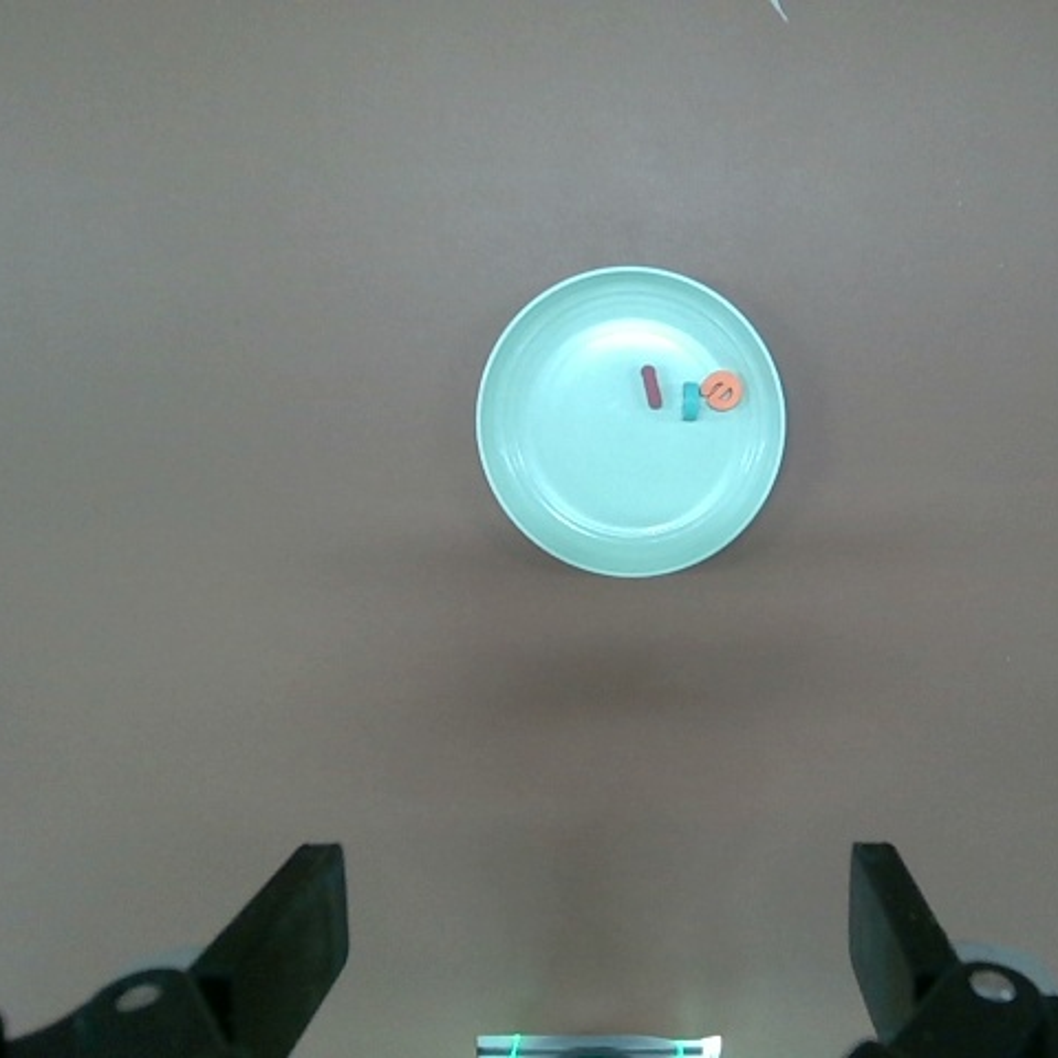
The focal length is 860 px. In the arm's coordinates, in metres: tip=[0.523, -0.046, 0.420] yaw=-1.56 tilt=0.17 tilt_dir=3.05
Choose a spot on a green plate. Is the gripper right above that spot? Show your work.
Green plate: at (583, 455)
Where the gripper would land: (648, 475)
Error right in the picture ≈ -0.043 m
Error up in the picture ≈ 0.014 m
Picture right, in the arm's axes = (cos(yaw), sin(yaw)) = (cos(-1.56), sin(-1.56)) = (0.011, -1.000)
Picture up, in the arm's axes = (-sin(yaw), cos(yaw)) = (1.000, 0.011)
Move = error right * picture right + error up * picture up = -0.043 * (0.011, -1.000) + 0.014 * (1.000, 0.011) = (0.014, 0.043) m
Goal = tip + move = (0.523, -0.046) + (0.014, 0.043) = (0.537, -0.003) m
Length of the move = sqrt(0.014^2 + 0.043^2) = 0.045 m
Lined up (within 0.02 m)? 0.045 >= 0.02, so no
